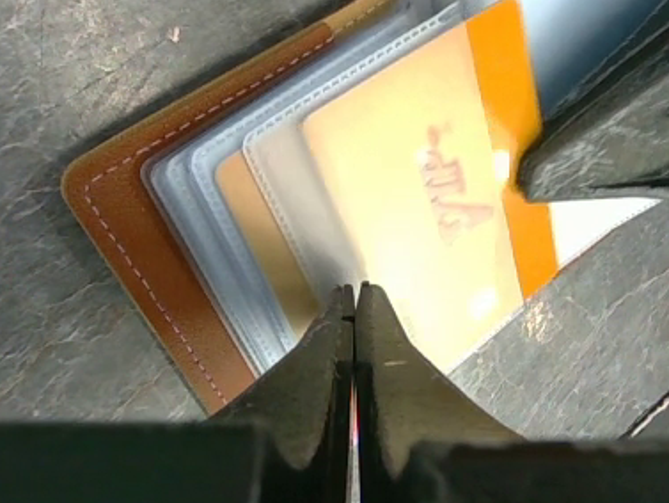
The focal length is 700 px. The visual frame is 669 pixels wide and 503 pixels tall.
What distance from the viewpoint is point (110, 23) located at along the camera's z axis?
116mm

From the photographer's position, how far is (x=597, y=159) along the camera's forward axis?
0.517 feet

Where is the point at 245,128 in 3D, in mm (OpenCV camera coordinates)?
(-16, -22, 124)

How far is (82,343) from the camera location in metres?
0.134

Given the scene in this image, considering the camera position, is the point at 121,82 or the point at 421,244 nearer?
the point at 121,82

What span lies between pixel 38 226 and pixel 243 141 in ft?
0.126

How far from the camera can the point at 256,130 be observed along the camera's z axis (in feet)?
0.408

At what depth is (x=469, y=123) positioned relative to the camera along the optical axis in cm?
15.0

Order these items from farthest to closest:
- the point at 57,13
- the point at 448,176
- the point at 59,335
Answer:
the point at 448,176
the point at 59,335
the point at 57,13

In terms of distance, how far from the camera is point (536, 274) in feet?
0.601

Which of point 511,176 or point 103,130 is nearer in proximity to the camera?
point 103,130

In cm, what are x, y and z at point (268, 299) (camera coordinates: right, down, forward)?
(-1.3, 1.0, 14.2)

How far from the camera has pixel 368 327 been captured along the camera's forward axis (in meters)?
0.117

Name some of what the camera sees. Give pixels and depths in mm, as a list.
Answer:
- tan-gold credit card [405,178]: 147 mm

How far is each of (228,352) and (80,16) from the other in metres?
0.070

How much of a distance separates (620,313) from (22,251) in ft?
0.681

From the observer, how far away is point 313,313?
0.149 m

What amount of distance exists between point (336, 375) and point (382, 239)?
58 mm
